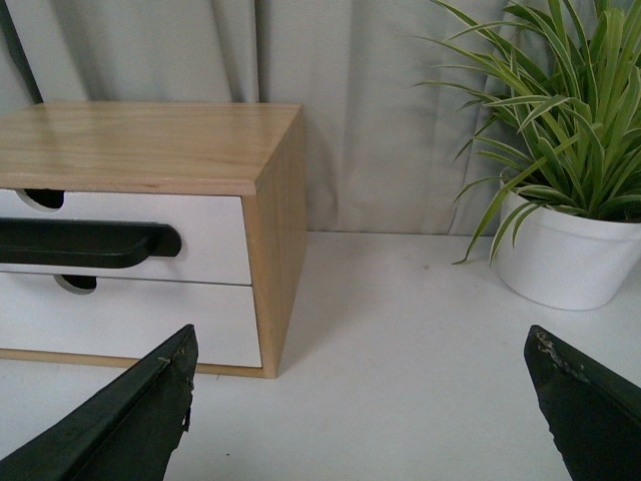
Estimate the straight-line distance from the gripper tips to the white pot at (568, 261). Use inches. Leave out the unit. 16.9
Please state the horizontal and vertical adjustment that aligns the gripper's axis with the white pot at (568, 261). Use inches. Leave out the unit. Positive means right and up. 10.4, -6.5
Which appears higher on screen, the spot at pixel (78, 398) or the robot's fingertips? the robot's fingertips
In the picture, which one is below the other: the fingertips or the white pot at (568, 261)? the fingertips
